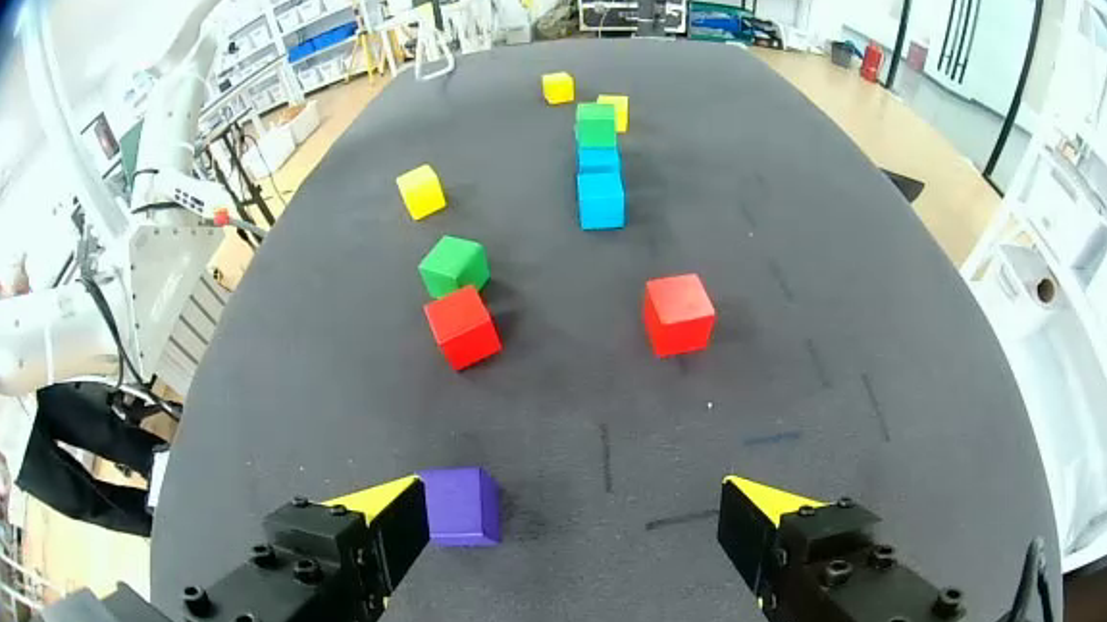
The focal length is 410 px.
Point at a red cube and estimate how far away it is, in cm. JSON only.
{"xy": [680, 316], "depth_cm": 19.9}
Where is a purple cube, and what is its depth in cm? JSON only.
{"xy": [463, 493], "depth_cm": 15.1}
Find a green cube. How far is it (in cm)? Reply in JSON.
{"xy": [453, 266], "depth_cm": 22.8}
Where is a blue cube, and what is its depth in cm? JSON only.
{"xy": [599, 189], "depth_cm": 26.5}
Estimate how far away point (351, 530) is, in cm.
6.6
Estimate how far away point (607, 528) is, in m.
0.170
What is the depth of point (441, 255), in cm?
23.5
